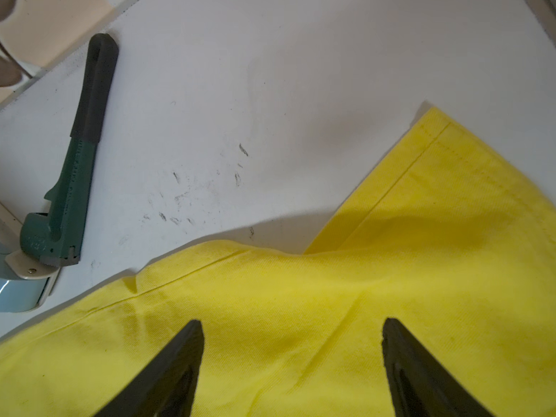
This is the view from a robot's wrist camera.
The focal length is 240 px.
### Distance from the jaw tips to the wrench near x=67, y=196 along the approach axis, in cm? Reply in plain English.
I'd say 14.7 centimeters.

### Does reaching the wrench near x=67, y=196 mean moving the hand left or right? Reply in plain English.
Left for the wrench near x=67, y=196.

